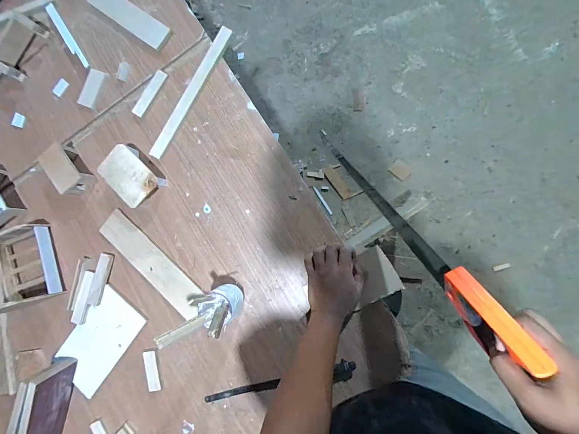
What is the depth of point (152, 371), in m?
0.606
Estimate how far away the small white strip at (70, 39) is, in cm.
70.5
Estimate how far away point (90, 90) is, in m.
0.698
